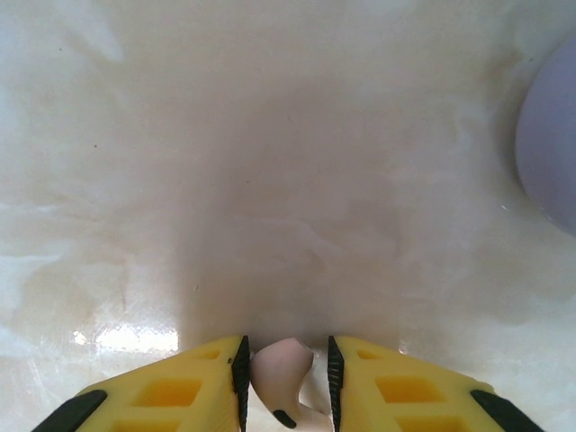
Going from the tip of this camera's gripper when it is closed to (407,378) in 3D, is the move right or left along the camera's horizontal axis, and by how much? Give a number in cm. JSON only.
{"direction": "right", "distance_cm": 2.3}

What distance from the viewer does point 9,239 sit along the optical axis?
8.6 centimetres

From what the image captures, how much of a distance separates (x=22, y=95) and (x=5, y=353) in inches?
2.65

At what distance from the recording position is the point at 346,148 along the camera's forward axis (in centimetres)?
8.1

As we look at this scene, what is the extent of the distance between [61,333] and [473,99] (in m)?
0.117

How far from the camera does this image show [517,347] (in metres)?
0.094

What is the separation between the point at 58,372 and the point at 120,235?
44mm

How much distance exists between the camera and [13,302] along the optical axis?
9.0 centimetres

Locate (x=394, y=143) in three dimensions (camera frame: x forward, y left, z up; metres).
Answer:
(0.080, -0.024, 0.017)

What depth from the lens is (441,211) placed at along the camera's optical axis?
8.4 cm

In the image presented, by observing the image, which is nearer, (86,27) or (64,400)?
(86,27)

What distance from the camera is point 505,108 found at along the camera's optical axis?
0.257 feet

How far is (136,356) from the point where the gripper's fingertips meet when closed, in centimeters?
4.1

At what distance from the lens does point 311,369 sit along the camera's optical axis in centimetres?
9.5

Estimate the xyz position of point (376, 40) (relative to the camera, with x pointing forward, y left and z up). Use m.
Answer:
(0.075, -0.019, 0.038)

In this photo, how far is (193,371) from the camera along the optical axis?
7.1 centimetres

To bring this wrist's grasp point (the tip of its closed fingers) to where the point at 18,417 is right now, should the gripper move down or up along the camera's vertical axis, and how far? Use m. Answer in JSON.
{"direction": "down", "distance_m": 0.020}

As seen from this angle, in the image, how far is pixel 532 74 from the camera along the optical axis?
0.252ft

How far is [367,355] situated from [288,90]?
61 mm

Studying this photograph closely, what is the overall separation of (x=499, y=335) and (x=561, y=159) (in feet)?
0.164

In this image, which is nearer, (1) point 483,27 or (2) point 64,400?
(1) point 483,27

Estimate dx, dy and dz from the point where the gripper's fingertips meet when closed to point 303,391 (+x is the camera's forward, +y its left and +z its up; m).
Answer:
(0.004, -0.004, -0.012)

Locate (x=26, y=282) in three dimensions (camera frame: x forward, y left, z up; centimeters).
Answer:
(8.9, 6.6, -1.6)

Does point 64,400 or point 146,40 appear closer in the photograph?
point 146,40

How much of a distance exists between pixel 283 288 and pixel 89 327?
2.05 inches
